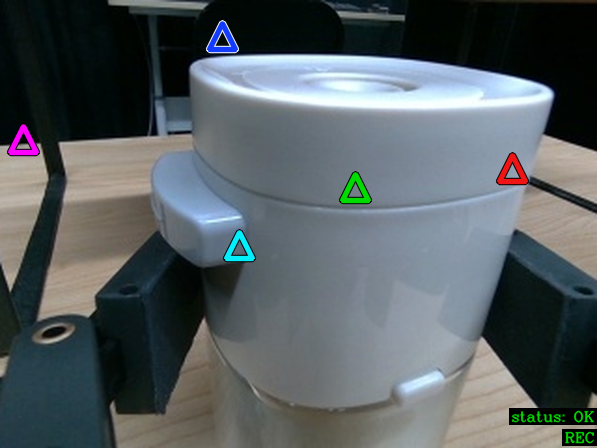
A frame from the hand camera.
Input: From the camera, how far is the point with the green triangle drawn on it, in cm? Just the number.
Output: 6
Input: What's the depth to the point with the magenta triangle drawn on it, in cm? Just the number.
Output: 176
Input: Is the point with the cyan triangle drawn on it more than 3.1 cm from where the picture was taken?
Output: Yes.
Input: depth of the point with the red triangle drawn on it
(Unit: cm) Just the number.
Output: 7
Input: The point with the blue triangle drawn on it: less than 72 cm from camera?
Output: No.
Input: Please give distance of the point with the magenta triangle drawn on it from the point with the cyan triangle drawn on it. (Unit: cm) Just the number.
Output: 212
